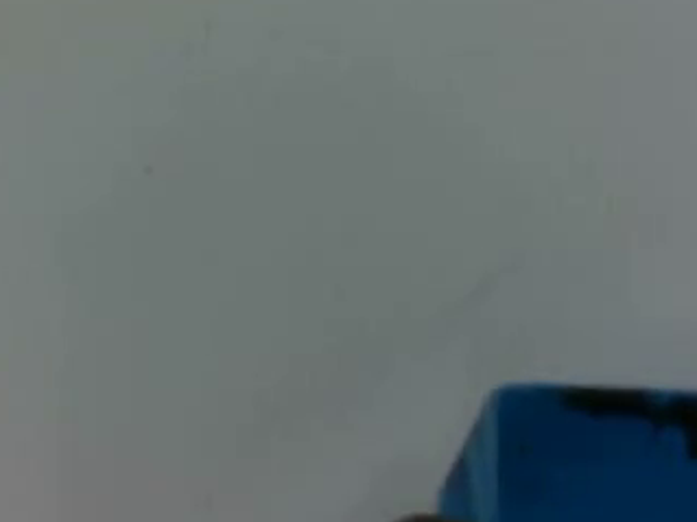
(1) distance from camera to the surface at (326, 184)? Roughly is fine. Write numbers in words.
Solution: seventeen centimetres
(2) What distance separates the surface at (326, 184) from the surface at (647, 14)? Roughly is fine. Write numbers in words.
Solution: five centimetres
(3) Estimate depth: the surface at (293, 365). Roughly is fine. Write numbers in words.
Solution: sixteen centimetres
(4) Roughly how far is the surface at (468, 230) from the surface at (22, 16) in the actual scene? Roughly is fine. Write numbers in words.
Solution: seven centimetres
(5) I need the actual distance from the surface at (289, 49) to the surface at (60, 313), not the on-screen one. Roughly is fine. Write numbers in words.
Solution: five centimetres
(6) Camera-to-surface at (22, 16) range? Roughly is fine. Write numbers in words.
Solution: seventeen centimetres
